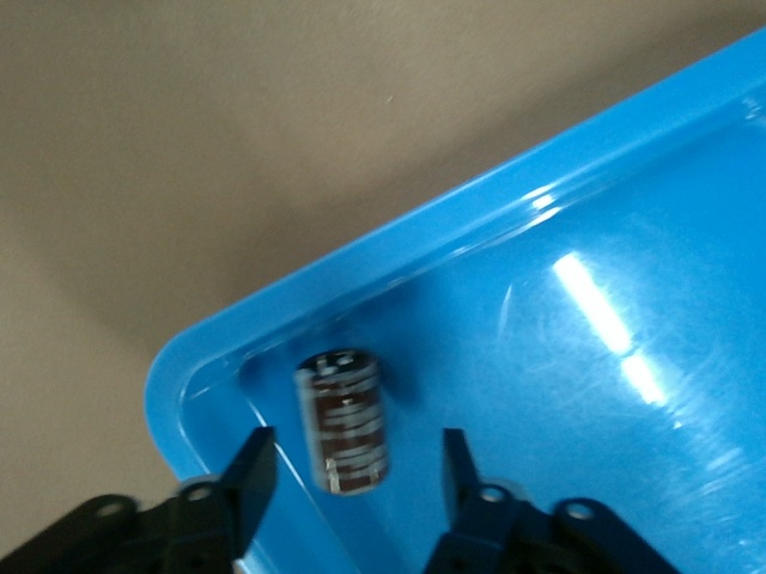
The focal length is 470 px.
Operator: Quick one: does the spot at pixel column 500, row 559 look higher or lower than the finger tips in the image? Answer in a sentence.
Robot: The spot at pixel column 500, row 559 is lower in the image.
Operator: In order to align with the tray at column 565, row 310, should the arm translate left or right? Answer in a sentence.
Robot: To reach the tray at column 565, row 310, the hand has to go right.
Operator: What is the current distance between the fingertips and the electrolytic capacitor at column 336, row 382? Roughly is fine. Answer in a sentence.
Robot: Measured at the fingertips, my distance to the electrolytic capacitor at column 336, row 382 is 3cm.
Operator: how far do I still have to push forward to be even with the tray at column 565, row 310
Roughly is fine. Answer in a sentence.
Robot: The forward offset of the tray at column 565, row 310 from the gripper's fingertips along the gripper's axis is 1cm.
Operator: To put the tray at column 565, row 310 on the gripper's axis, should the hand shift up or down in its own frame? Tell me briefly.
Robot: Move up.
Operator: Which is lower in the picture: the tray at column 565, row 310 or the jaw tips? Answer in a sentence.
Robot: In the picture, the jaw tips appear lower than the tray at column 565, row 310.
